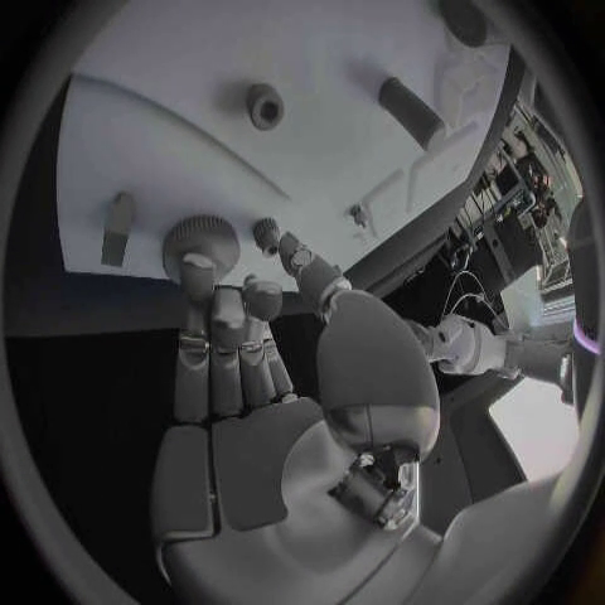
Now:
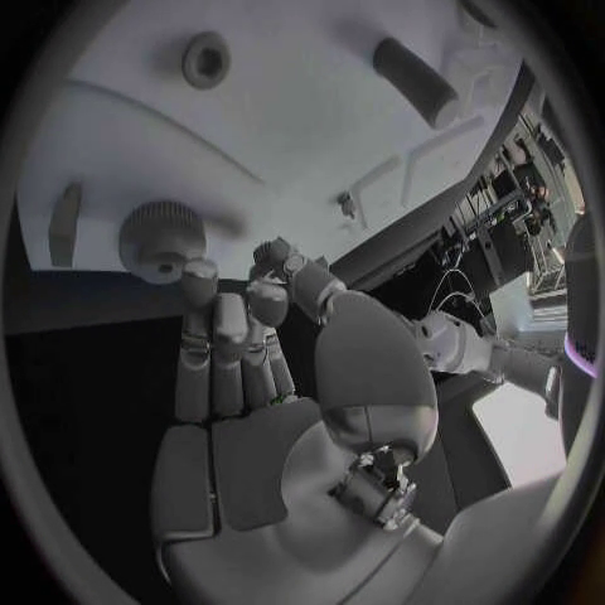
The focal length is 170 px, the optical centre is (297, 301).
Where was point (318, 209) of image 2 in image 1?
[333, 221]
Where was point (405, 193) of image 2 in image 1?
[409, 201]
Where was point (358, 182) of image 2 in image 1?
[367, 195]
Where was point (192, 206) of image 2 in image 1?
[229, 219]
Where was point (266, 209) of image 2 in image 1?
[290, 223]
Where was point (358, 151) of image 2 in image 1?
[367, 169]
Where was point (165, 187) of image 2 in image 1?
[209, 202]
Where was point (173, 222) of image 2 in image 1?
[214, 233]
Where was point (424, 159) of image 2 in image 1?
[424, 169]
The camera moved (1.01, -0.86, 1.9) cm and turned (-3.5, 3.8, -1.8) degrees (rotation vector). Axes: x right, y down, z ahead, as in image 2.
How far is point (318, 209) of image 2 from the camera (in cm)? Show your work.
Same point in image 1: (333, 221)
Lens distortion: too large to triangulate
Depth ≈ 15.5 cm
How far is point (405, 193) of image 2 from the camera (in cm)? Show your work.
Same point in image 1: (409, 201)
Lens distortion: too large to triangulate
Depth ≈ 17.4 cm
